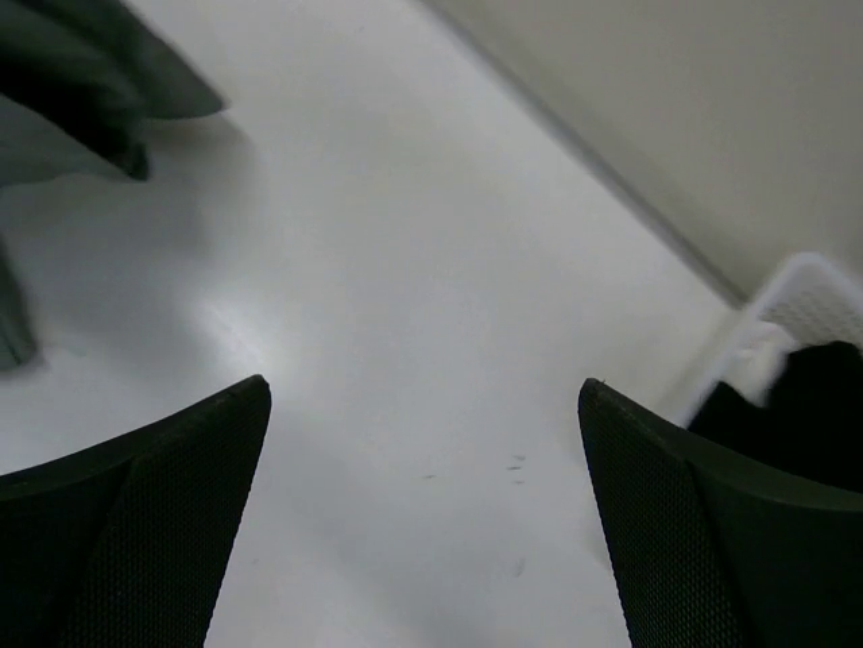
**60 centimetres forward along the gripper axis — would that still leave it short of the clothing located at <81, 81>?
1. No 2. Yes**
1

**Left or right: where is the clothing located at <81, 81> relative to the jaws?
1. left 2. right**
1

